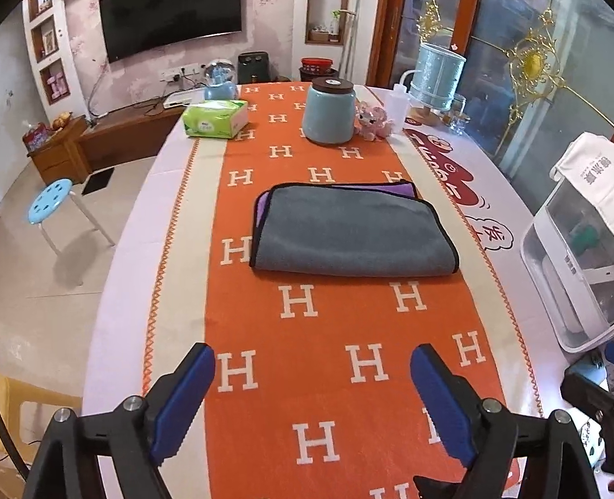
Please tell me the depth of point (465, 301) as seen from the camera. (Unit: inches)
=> roughly 14.0 in
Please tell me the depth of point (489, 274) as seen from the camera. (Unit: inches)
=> roughly 15.4 in
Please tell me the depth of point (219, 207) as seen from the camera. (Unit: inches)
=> roughly 17.7 in
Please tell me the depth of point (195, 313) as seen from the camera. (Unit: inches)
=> roughly 12.9 in
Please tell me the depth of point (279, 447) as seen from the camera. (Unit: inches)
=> roughly 9.2 in
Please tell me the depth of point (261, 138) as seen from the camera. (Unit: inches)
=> roughly 23.6 in
